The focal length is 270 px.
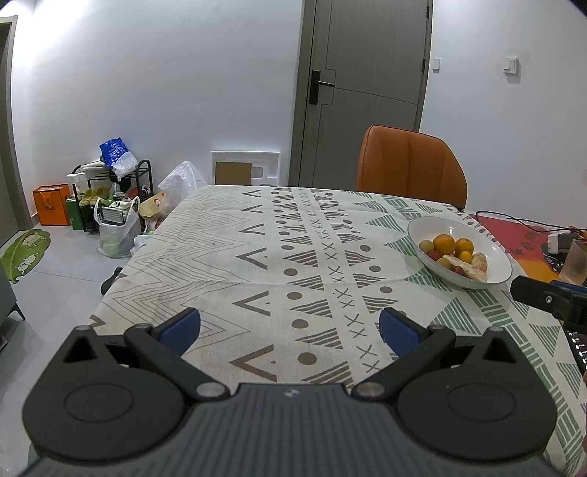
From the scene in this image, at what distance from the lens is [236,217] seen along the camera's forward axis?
0.492 meters

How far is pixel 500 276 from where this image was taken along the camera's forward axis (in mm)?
347

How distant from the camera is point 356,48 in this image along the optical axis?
1.391 metres

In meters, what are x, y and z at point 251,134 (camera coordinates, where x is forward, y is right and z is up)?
(1.674, -0.258, 0.723)

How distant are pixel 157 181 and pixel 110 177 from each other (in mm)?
367

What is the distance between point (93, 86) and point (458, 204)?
2.336m

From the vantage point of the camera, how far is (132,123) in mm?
1538

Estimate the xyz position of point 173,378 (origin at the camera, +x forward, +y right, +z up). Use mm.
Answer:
(62, -31, -35)

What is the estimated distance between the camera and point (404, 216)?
0.544 meters

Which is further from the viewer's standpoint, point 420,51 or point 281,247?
point 420,51

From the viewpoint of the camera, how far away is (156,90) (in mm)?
1442

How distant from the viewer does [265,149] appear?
1.733 m

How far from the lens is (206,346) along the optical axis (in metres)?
0.245

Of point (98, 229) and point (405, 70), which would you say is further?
point (98, 229)

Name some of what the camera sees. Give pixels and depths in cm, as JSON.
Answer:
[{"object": "rack", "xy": [144, 171], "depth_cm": 164.4}]

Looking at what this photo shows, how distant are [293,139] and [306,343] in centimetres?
164.5

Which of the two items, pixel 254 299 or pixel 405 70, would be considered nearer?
pixel 254 299

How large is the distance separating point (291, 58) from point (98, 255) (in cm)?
179.5
